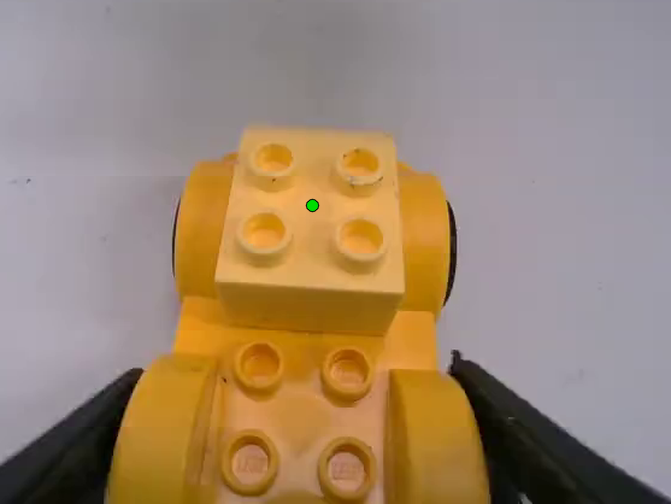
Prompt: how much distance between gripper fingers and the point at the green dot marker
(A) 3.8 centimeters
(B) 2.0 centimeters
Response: A

